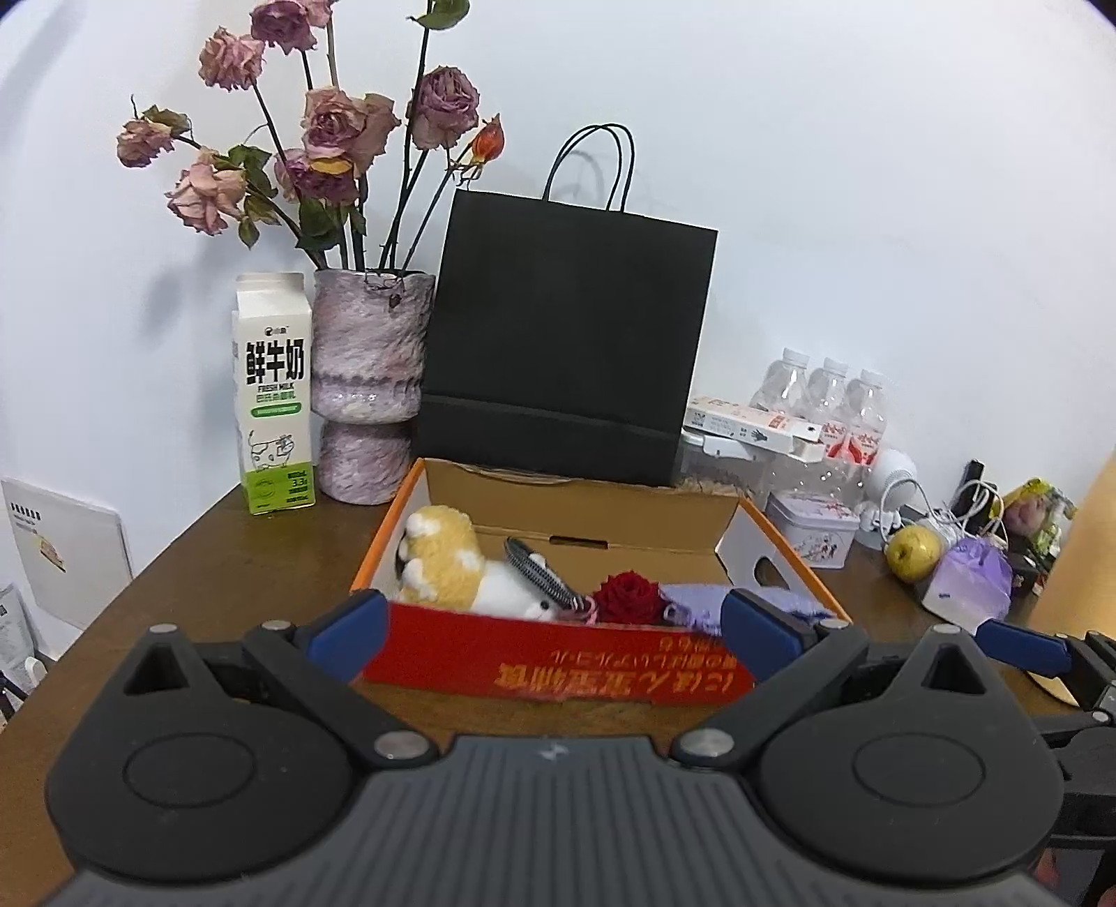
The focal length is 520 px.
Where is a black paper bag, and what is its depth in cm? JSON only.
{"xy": [566, 342], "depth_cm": 47.5}
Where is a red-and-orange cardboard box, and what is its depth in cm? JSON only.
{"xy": [559, 663], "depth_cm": 29.3}
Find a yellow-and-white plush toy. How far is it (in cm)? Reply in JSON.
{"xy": [447, 566], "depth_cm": 34.2}
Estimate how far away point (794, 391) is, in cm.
58.4
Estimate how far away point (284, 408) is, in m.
0.45
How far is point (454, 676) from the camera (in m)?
0.29
